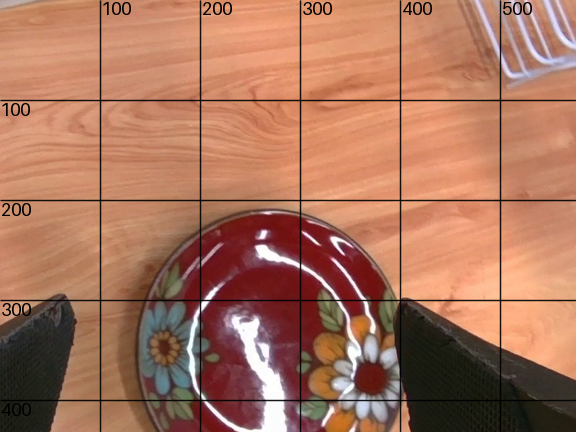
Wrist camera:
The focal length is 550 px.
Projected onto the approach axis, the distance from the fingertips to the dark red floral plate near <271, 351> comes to 7.4 cm.
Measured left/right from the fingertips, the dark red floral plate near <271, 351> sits 2.1 cm to the right.
